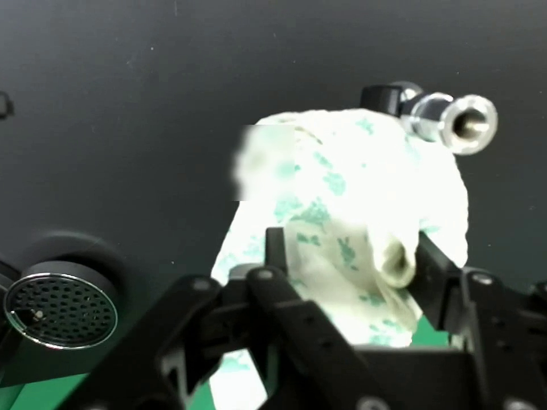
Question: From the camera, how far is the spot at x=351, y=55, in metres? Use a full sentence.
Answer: The spot at x=351, y=55 sits 0.287 m from the camera.

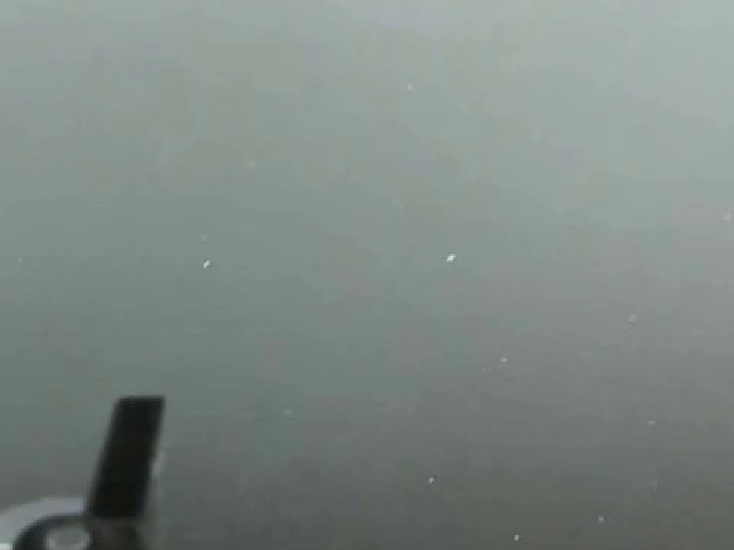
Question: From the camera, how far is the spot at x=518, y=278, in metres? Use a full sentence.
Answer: The spot at x=518, y=278 sits 0.560 m from the camera.

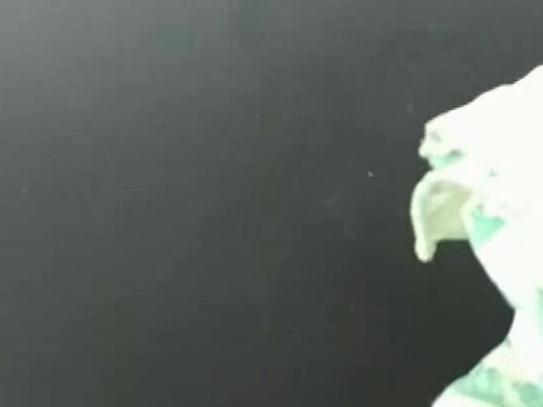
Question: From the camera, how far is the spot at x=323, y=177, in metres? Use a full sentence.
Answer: The spot at x=323, y=177 sits 0.360 m from the camera.

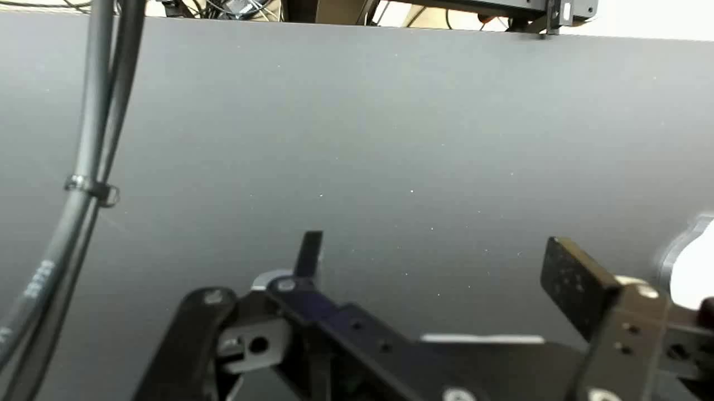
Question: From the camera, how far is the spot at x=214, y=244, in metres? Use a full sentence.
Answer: The spot at x=214, y=244 sits 0.520 m from the camera.

